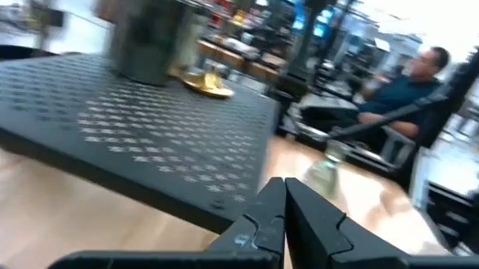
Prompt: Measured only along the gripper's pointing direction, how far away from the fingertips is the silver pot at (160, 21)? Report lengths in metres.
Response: approximately 0.219 metres

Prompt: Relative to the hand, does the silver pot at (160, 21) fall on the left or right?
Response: left

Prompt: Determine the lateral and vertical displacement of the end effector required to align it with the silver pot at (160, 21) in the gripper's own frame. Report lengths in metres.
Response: 0.105 metres to the left / 0.070 metres up

